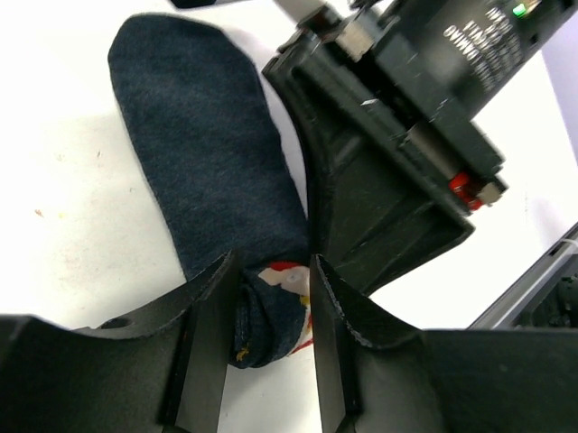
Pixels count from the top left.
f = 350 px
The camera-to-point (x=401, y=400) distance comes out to 41 mm.
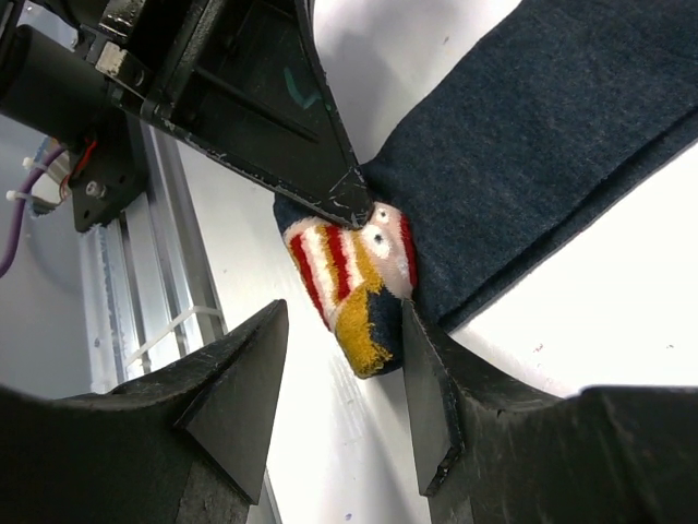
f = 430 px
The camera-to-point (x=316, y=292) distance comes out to 159 mm.
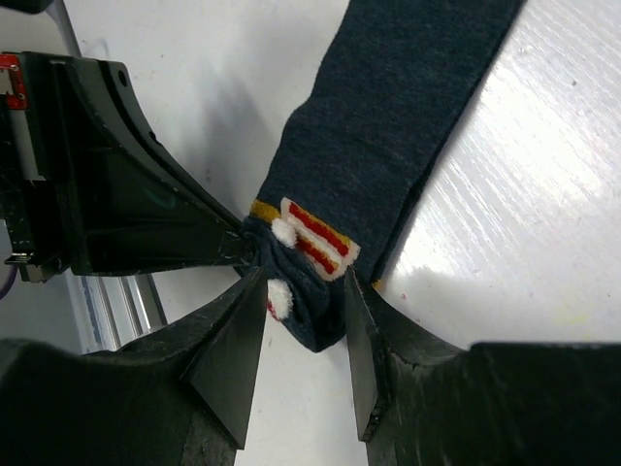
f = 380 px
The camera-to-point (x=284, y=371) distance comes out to 202 mm.
